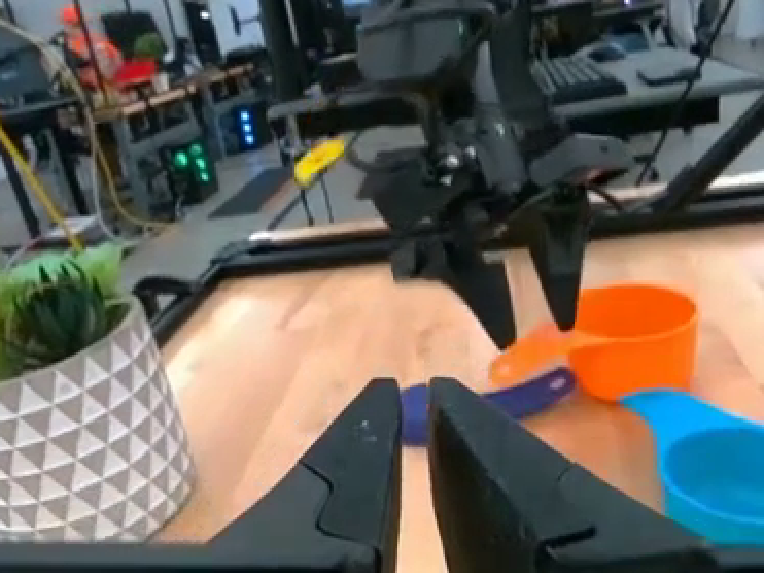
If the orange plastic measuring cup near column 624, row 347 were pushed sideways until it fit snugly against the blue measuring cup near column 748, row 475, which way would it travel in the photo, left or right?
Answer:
Right
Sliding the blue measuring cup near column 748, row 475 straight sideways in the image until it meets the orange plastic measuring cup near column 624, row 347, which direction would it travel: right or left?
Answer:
Left
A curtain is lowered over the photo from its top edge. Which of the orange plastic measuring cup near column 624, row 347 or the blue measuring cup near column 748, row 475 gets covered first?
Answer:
The orange plastic measuring cup
